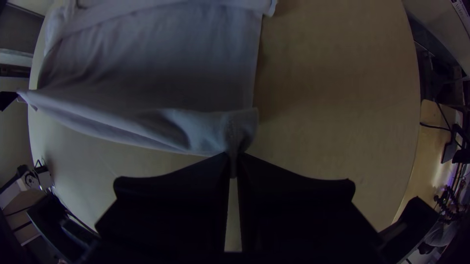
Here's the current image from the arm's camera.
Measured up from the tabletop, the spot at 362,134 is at 0.00 metres.
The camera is 0.18 metres above the tabletop.
